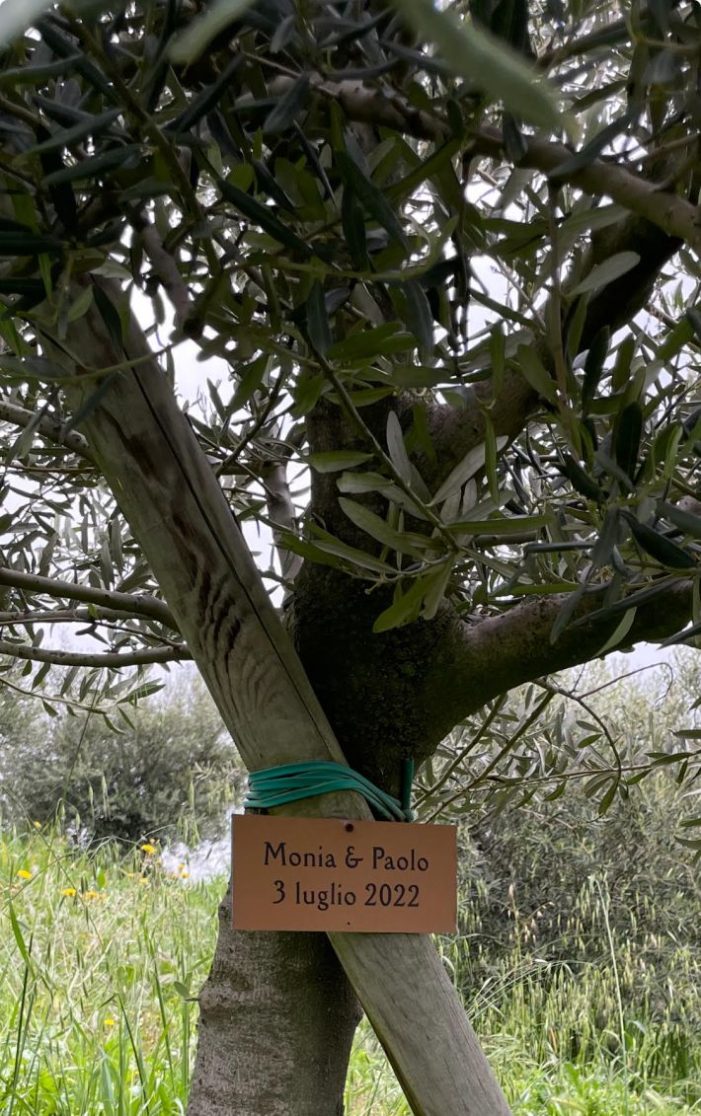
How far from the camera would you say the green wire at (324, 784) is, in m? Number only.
0.976

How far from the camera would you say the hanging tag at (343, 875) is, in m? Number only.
0.973

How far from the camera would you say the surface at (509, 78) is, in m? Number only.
0.453

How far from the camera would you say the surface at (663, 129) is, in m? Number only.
0.778

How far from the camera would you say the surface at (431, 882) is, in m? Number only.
1.018

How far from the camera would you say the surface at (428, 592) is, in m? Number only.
0.874

